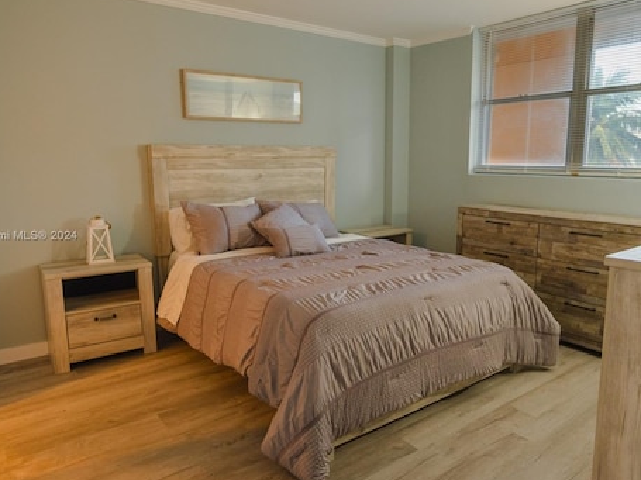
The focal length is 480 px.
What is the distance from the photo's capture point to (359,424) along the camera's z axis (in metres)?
2.10

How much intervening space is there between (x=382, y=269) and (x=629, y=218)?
71.1 inches

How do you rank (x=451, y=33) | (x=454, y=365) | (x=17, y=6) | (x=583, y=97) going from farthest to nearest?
(x=451, y=33)
(x=583, y=97)
(x=17, y=6)
(x=454, y=365)

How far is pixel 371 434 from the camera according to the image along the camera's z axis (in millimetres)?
2287

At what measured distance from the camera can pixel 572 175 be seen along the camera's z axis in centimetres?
358

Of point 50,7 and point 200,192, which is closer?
point 50,7

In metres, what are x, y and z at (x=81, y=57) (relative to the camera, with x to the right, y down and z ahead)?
(-1.54, -1.18, 3.17)

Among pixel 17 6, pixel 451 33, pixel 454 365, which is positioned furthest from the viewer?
pixel 451 33

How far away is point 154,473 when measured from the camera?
2045mm

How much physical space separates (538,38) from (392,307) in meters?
2.85

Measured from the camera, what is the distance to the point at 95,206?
332cm

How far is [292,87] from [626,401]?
11.2ft

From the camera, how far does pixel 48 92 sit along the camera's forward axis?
3.10 meters

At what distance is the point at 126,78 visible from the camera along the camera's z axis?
3.33 m

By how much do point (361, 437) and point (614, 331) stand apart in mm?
1360

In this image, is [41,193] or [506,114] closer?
[41,193]

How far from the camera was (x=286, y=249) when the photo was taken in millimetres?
3142

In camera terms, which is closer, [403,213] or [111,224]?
[111,224]

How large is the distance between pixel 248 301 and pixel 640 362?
1698 mm

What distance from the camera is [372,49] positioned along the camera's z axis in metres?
4.46

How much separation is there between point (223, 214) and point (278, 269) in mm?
774

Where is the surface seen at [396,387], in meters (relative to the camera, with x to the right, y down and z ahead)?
(0.35, 0.68, 2.19)

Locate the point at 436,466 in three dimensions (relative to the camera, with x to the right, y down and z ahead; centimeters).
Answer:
(50, 97, 203)
